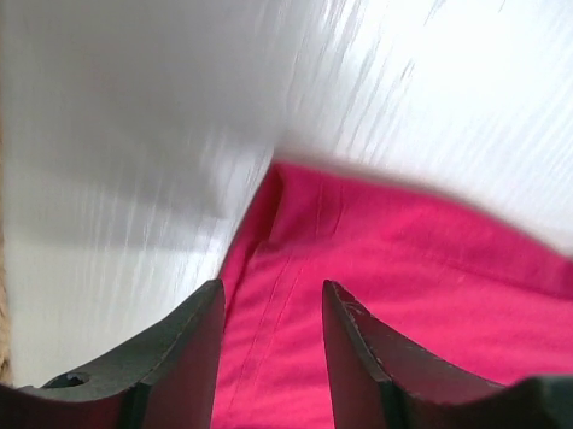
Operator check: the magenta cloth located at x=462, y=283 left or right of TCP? right
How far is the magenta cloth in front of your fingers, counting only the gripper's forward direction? 0.6 inches
